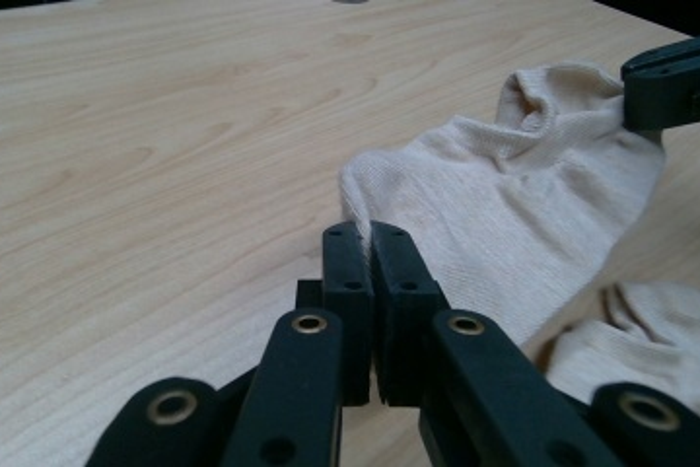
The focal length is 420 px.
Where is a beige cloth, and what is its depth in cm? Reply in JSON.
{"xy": [516, 193], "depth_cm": 15.9}
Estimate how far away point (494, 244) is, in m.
0.143
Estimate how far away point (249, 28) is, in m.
0.357
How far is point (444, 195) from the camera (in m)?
0.155
